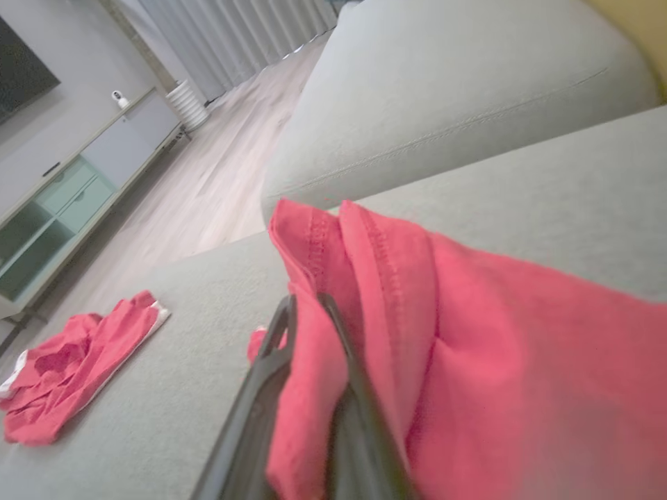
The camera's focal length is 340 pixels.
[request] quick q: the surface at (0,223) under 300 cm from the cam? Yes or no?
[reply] Yes.
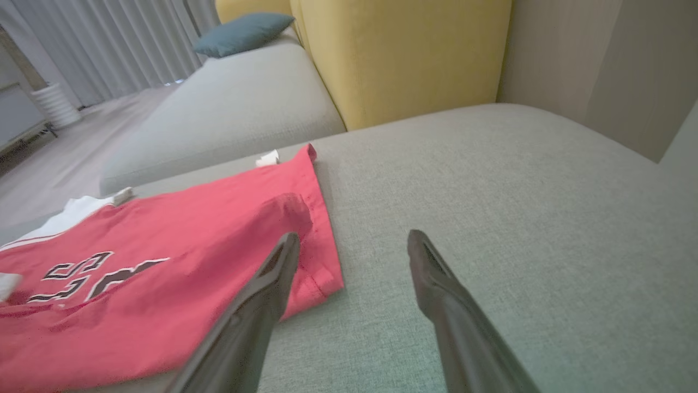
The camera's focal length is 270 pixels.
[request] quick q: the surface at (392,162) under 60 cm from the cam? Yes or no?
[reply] Yes.
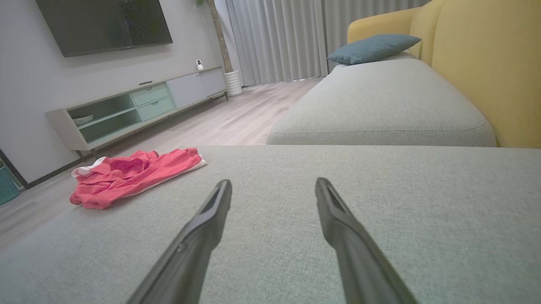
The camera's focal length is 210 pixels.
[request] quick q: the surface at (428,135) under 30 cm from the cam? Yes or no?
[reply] No.
